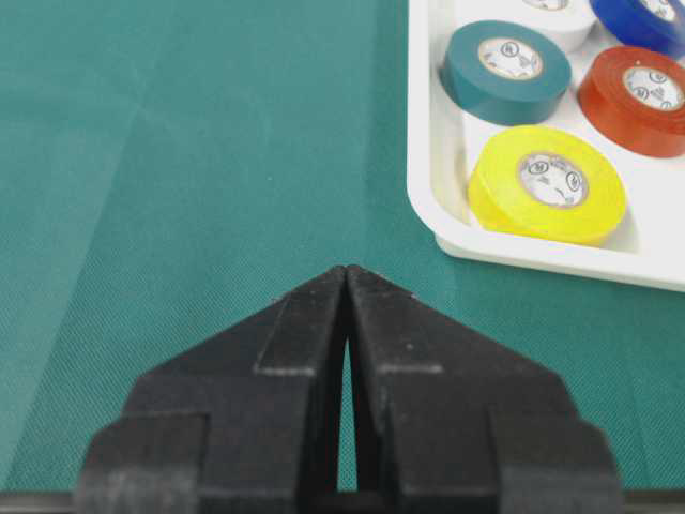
The distance from the camera to point column 621, row 138 is 0.300 metres.
Compared with point column 504, row 303, point column 548, row 117 is farther from the lens by 0.062 metres.
Looking through the camera, point column 544, row 222 is about 0.241 metres away.
